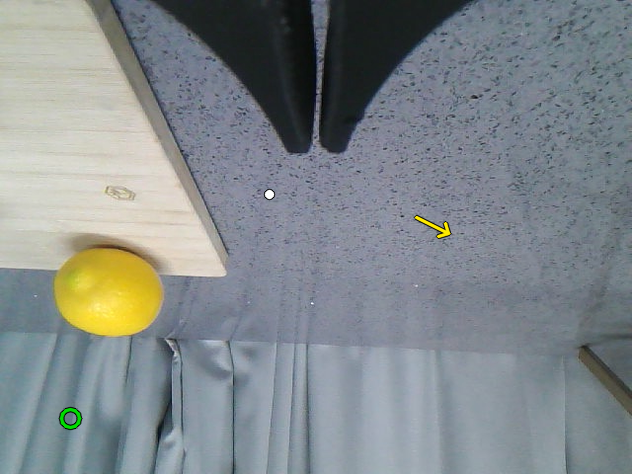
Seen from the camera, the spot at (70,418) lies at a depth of 68.7 centimeters.
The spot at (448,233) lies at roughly 36.4 centimeters from the camera.
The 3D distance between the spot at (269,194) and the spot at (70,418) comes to 54.9 centimeters.
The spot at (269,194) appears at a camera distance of 32.2 centimeters.
